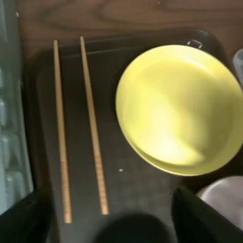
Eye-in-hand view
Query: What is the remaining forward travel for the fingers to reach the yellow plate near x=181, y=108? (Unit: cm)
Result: 21.9 cm.
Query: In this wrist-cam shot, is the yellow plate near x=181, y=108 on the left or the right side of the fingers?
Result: Right.
